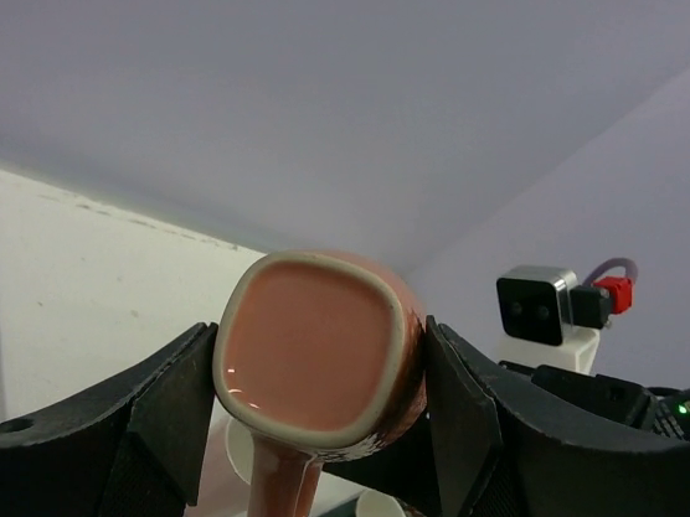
distance from camera to the point at 247,378?
(A) 0.125 m (B) 0.204 m
(A)
Camera distance of the point at 241,87?
(A) 0.869 m (B) 0.592 m
(B)
Depth-wise, the point at 588,56 or the point at 114,86: which comes first?
(A) the point at 114,86 (B) the point at 588,56
(A)
Figure out whether the point at 657,218 or the point at 238,86 is nearer the camera.
(A) the point at 238,86 (B) the point at 657,218
(A)
